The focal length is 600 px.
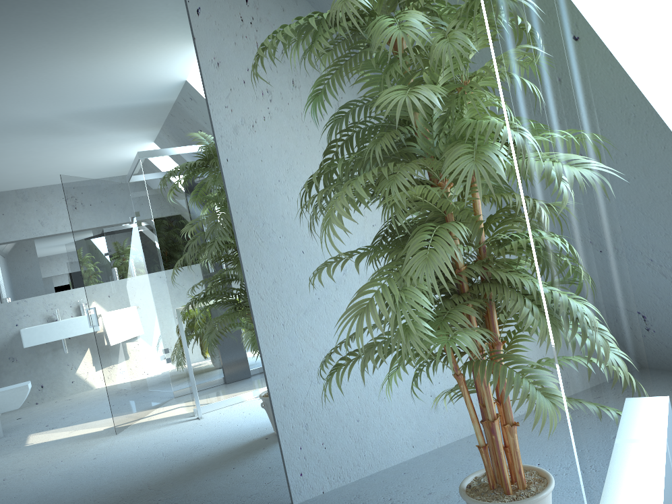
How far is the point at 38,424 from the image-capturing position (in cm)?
225

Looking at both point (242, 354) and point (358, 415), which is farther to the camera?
point (358, 415)

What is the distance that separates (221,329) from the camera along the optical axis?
8.41 feet

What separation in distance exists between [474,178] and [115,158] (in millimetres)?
1486

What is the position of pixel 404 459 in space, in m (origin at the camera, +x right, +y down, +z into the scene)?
(0.33, 0.99, 2.85)

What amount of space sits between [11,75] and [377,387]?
203 centimetres

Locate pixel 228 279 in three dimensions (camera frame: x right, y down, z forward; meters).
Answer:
(-0.47, 0.12, 2.59)

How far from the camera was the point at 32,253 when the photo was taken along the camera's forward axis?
2.29m

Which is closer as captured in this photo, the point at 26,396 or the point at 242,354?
the point at 26,396

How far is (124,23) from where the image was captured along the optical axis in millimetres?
2497

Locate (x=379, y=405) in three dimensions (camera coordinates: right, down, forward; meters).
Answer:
(0.20, 0.73, 2.82)

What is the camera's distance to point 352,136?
1.95 m

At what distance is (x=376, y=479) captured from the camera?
8.88 feet

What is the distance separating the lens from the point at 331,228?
1.45 metres

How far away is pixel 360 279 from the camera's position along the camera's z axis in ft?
9.29

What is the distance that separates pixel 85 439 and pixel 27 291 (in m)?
0.61

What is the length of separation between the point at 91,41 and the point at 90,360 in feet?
4.23

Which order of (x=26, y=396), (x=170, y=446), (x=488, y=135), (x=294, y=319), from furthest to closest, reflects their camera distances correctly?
1. (x=294, y=319)
2. (x=170, y=446)
3. (x=26, y=396)
4. (x=488, y=135)

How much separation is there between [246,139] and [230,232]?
0.42 m

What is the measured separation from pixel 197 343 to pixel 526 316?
1457mm

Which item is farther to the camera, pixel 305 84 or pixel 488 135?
pixel 305 84

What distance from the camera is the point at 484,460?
5.94ft

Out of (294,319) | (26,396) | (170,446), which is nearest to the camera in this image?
(26,396)
